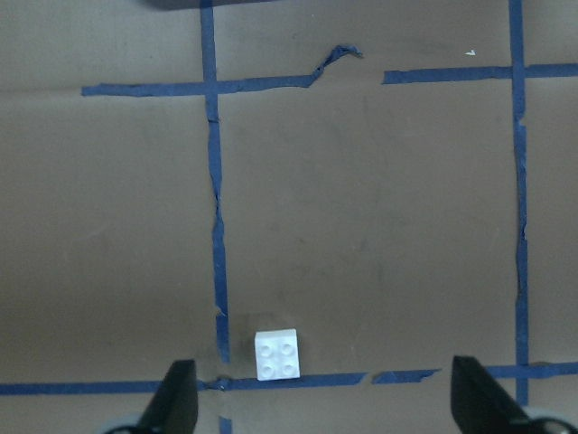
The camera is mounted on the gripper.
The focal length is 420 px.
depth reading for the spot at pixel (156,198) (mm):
328
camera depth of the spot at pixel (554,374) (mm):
329
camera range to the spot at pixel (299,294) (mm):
330
